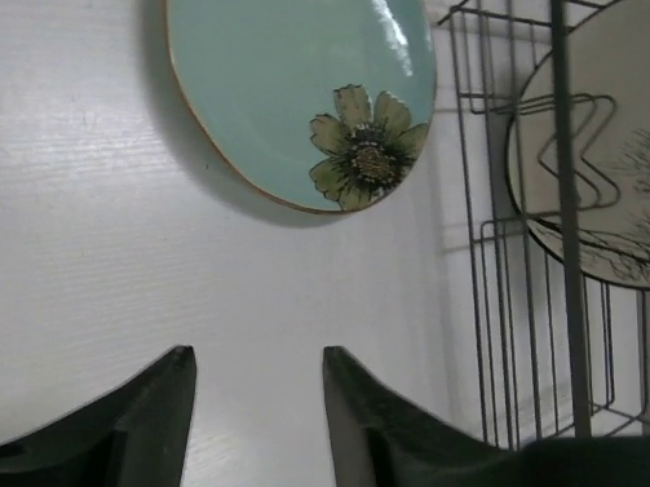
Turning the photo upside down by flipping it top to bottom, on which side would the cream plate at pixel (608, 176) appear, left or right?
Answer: Right.
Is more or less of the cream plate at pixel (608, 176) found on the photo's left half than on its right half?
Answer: Less.
